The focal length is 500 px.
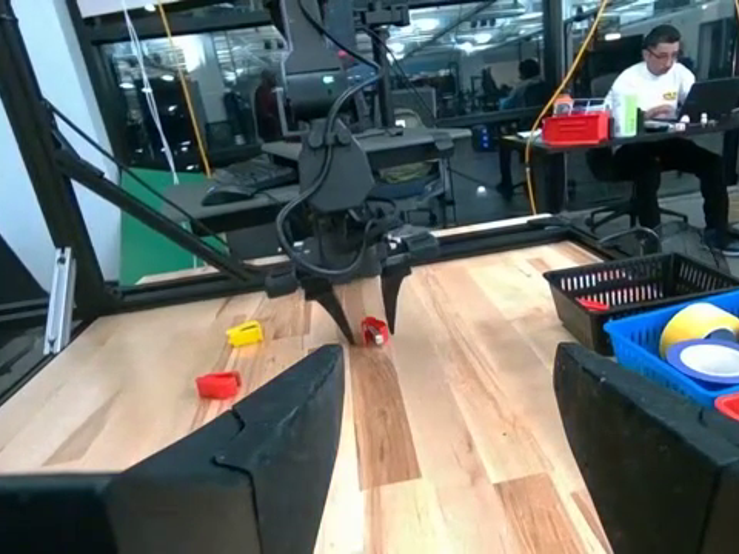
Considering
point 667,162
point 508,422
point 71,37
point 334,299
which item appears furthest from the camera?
point 71,37

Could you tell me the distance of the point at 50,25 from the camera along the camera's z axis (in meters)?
2.83

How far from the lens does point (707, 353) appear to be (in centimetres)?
33.2

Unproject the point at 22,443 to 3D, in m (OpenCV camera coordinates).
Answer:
(-0.307, 0.149, 0.464)

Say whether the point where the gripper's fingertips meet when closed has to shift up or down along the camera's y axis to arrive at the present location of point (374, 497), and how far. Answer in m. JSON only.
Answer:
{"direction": "down", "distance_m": 0.128}

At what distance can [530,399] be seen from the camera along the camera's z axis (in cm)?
40.2

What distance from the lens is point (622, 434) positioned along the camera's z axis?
2.96 inches

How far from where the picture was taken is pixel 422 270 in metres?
0.74

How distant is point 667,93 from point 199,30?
2.58 m

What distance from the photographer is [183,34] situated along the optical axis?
2952 mm

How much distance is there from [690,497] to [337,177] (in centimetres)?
38.1

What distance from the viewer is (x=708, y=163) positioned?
2.44 m

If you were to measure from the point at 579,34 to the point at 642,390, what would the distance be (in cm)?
389.7

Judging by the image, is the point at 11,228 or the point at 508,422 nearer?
the point at 508,422

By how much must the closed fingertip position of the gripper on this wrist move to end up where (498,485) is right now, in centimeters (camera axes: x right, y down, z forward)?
(6.6, 11.8, 21.2)

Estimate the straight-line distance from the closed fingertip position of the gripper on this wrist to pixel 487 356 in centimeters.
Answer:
38.6

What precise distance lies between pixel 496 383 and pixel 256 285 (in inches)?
17.40

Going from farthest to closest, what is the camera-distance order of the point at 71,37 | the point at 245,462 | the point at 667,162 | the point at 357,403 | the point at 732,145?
the point at 732,145 > the point at 71,37 > the point at 667,162 > the point at 357,403 > the point at 245,462

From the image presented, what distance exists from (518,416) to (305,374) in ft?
1.09

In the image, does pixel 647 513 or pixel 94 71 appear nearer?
pixel 647 513

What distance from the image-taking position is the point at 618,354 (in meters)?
0.37

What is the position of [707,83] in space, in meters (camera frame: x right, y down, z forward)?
(1.732, -0.992, 2.400)

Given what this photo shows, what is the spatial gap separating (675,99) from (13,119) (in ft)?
9.27

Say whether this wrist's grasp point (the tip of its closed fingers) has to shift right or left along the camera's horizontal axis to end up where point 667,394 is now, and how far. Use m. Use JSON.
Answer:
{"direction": "right", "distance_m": 0.028}

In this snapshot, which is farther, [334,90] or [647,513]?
[334,90]

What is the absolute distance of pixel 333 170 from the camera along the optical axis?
417mm

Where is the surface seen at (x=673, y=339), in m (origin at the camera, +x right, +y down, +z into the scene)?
(0.235, 0.048, 0.364)
